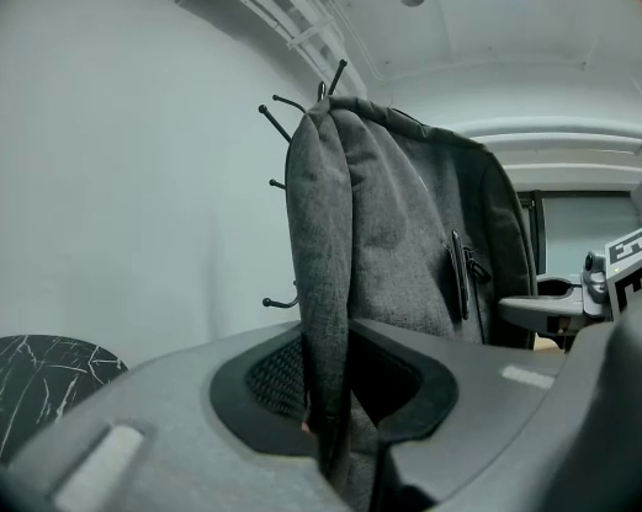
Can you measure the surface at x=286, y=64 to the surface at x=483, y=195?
Approx. 196.2 cm
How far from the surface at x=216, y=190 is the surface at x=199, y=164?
Approx. 16.6 cm
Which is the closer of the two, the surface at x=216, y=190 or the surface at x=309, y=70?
The surface at x=216, y=190
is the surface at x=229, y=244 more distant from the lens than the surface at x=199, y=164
Yes
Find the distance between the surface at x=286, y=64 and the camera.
Approx. 113.3 cm
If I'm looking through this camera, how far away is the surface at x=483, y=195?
Approx. 16.1 cm
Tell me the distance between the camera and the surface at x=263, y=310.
Approx. 121.0 cm
